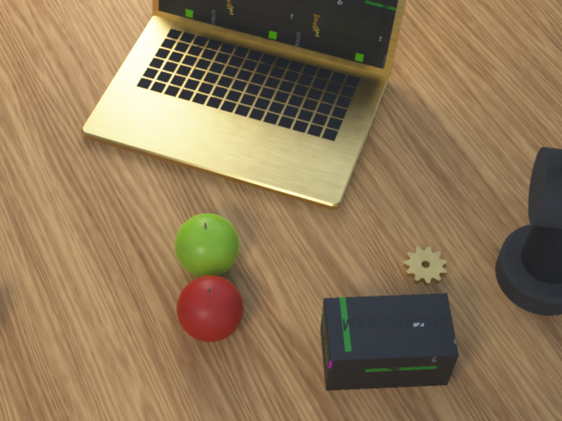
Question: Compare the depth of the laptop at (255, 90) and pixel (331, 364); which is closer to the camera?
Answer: pixel (331, 364)

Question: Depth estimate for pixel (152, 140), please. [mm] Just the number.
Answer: 1112

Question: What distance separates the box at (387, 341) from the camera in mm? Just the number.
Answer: 895

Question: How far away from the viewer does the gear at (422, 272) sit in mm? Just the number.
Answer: 1014

